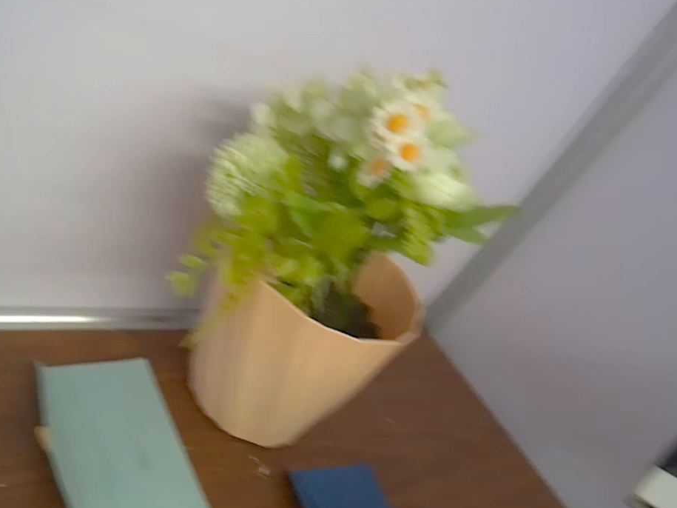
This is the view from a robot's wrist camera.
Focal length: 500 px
Prompt: Camera distance of the surface at (166, 81)? No need to be exact.
Response: 17 in

Prompt: Camera distance of the surface at (560, 143)? No need to be exact.
Response: 31 in

Prompt: Camera distance of the surface at (542, 423)? No need to be exact.
Response: 31 in

Prompt: Camera distance of the surface at (407, 137)? No need to be exact.
Response: 14 in

Prompt: Camera distance of the surface at (550, 116)? No need to be exact.
Response: 29 in

Prompt: Camera distance of the surface at (391, 168)? No need to be exact.
Response: 14 in

Prompt: Please report the distance between the lens and the surface at (236, 497). No need to be exact.
Response: 18 in

